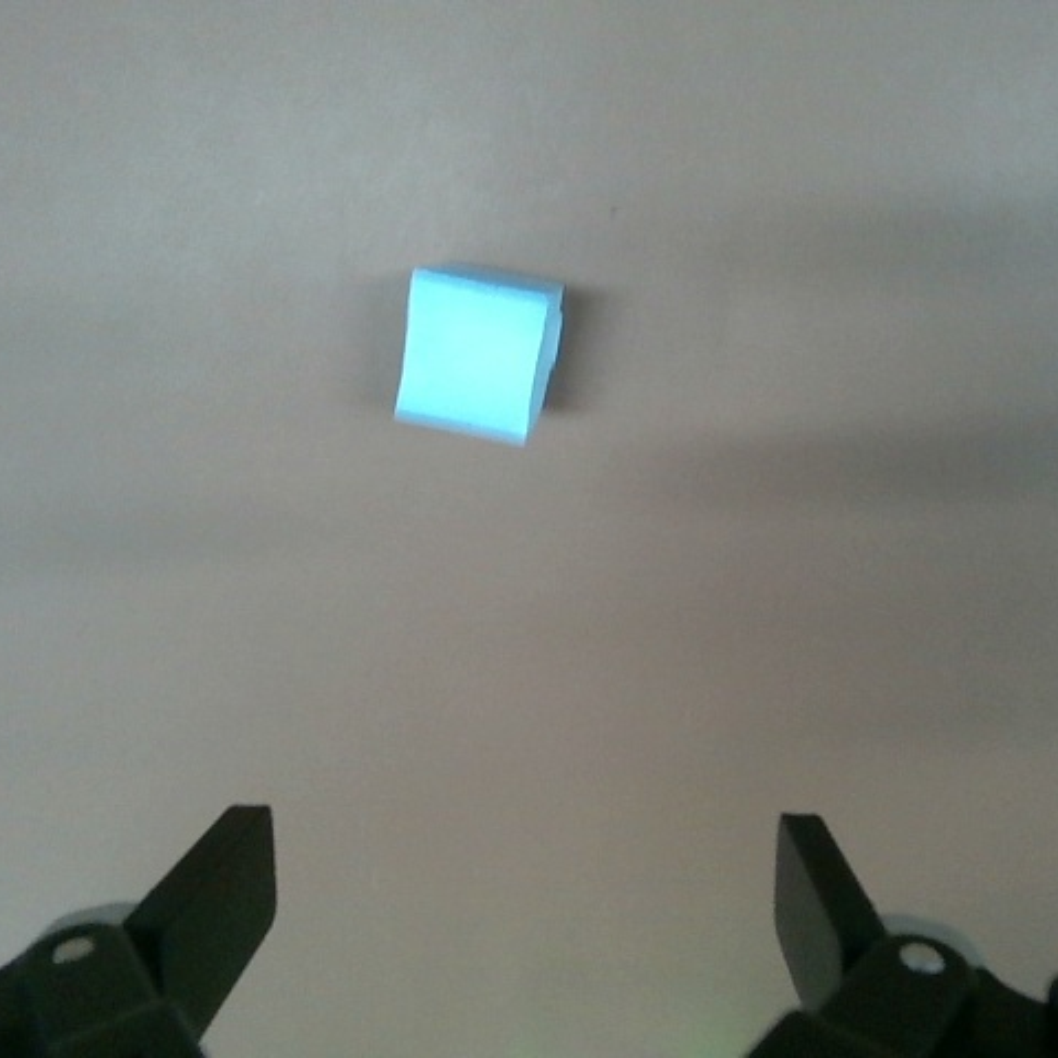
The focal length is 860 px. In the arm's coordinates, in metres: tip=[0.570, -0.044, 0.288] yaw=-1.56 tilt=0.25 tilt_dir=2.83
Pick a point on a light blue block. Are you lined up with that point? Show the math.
Light blue block: pixel (481, 329)
Going straight down, the gripper lands at: (602, 481)
Offset right in the picture: about -0.046 m
Offset up in the picture: about 0.081 m
Picture right, in the arm's axes = (cos(yaw), sin(yaw)) = (cos(-1.56), sin(-1.56)) = (0.011, -1.000)
Picture up, in the arm's axes = (-sin(yaw), cos(yaw)) = (1.000, 0.011)
Move = offset right * picture right + offset up * picture up = -0.046 * (0.011, -1.000) + 0.081 * (1.000, 0.011) = (0.080, 0.047) m
Goal = tip + move = (0.570, -0.044) + (0.080, 0.047) = (0.650, 0.003) m
Length of the move = sqrt(0.080^2 + 0.047^2) = 0.093 m
Lined up (within 0.02 m)? 0.093 >= 0.02, so no
